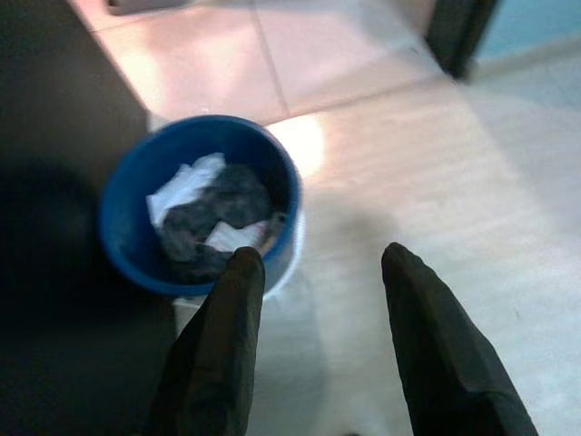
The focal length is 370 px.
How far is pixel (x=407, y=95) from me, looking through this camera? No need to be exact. 90 centimetres.
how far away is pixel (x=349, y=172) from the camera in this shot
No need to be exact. 83 centimetres.
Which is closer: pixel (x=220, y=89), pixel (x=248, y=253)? Pixel (x=248, y=253).
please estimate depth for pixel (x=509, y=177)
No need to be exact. 80 centimetres.
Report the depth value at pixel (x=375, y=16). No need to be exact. 101 centimetres.
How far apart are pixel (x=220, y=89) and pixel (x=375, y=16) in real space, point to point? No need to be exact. 47 centimetres.
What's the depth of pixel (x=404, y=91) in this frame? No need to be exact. 91 centimetres.
